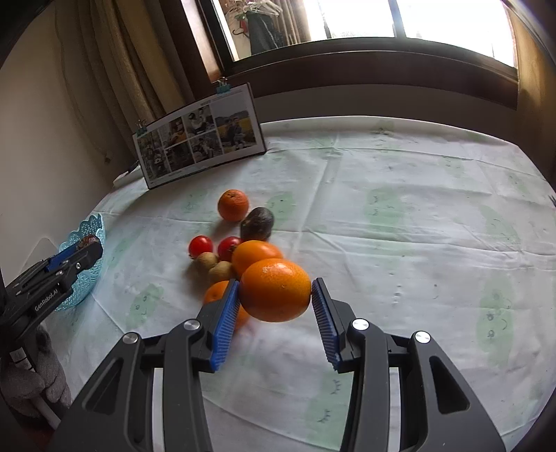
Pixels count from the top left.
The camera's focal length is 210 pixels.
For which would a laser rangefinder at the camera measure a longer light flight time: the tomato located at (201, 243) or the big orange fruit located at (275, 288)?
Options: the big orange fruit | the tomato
the tomato

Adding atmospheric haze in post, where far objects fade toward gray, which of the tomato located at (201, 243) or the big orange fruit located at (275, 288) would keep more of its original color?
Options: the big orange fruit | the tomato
the big orange fruit

